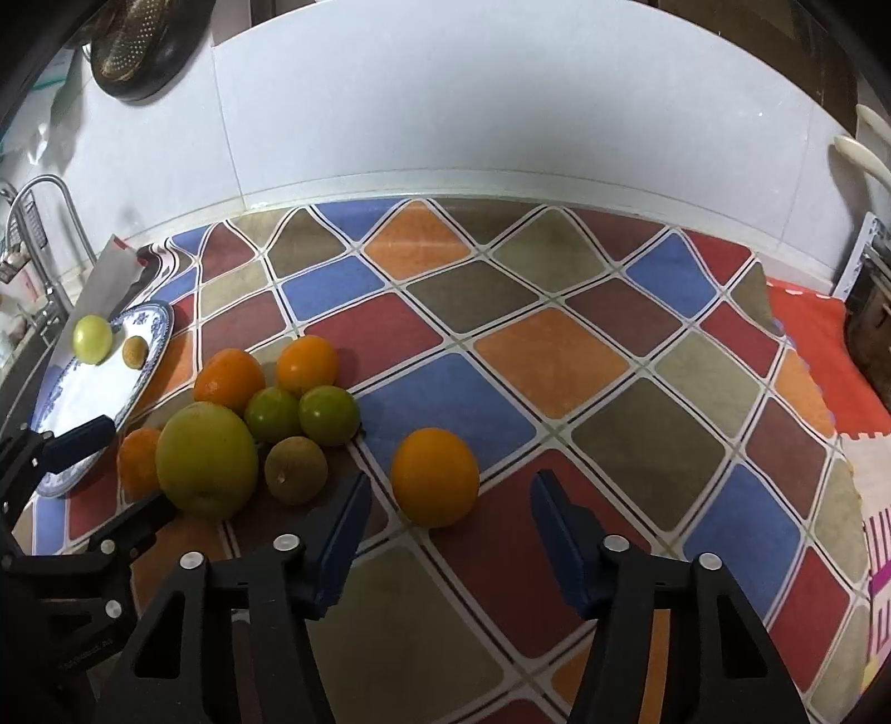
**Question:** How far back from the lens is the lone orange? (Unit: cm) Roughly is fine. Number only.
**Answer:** 12

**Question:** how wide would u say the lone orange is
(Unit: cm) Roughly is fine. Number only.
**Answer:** 3

